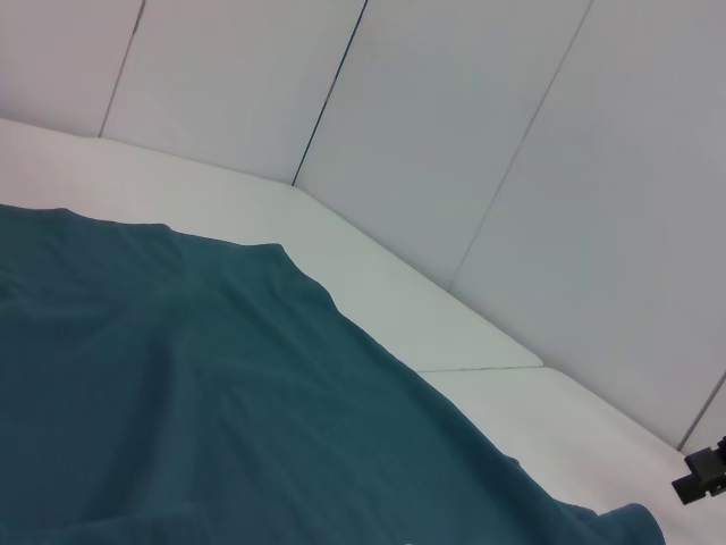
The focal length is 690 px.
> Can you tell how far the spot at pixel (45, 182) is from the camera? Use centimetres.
73.3 cm
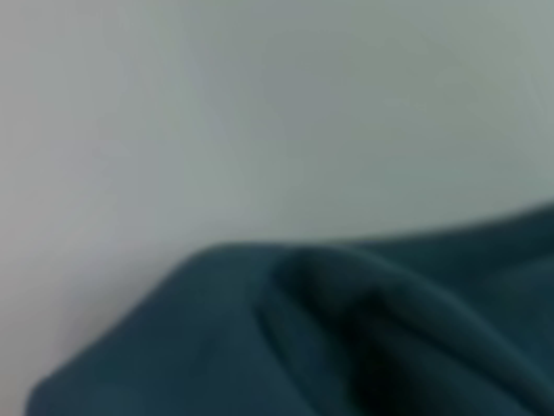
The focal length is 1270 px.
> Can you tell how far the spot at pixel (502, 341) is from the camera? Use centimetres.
28.7 cm
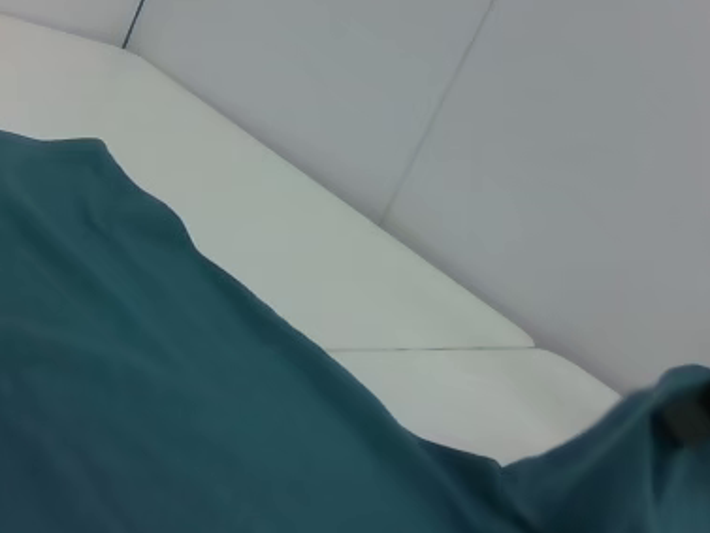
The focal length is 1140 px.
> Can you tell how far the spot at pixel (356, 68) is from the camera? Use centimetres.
108.0 cm
